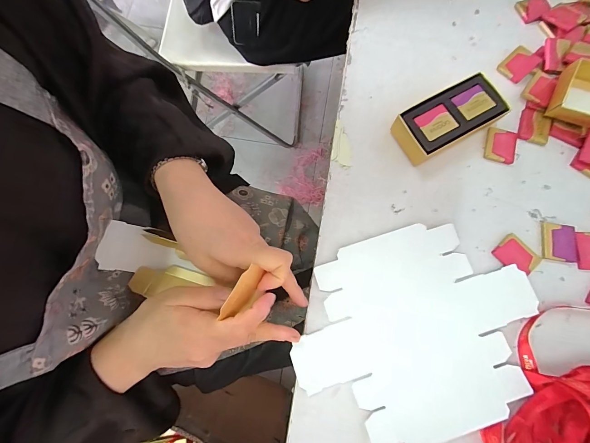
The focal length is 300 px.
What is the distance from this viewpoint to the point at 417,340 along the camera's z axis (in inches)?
11.69

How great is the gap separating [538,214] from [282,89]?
108.9 cm

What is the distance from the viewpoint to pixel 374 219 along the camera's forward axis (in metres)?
0.328

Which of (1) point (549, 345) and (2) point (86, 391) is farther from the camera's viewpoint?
(1) point (549, 345)

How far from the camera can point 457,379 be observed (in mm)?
284

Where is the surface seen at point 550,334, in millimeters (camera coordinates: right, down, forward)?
(257, 114, 300)

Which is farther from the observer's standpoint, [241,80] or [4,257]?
[241,80]

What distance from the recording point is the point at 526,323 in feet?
0.976

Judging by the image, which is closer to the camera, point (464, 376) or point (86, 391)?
point (86, 391)

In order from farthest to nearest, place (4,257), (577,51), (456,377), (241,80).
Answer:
(241,80) → (577,51) → (456,377) → (4,257)

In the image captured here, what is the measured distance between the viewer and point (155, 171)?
263 mm

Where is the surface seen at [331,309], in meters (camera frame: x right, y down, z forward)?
(0.038, 0.090, 0.304)

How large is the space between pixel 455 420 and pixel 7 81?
42.6cm

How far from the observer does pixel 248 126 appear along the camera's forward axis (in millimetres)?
1159

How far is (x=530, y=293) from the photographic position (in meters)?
0.302

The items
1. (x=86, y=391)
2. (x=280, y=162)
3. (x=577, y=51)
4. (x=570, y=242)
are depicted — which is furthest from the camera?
(x=280, y=162)

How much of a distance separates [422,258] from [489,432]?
0.543 feet

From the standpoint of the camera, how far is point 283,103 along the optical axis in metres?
1.218

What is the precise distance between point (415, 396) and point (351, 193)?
0.688ft

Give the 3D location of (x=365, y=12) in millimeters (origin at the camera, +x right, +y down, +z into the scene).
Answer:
(92, -275, 392)

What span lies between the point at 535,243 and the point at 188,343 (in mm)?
360

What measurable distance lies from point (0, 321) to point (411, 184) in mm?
371

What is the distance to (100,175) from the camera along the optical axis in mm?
252
